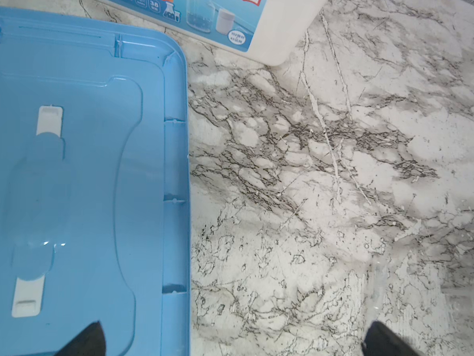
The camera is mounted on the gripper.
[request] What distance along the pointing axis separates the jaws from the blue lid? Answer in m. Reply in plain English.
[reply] Ignoring sideways offset, the blue lid is ahead of the fingertips along the gripper's pointing direction by 0.13 m.
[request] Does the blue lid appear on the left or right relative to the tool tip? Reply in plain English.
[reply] With respect to the fingers, the blue lid is located on the left.
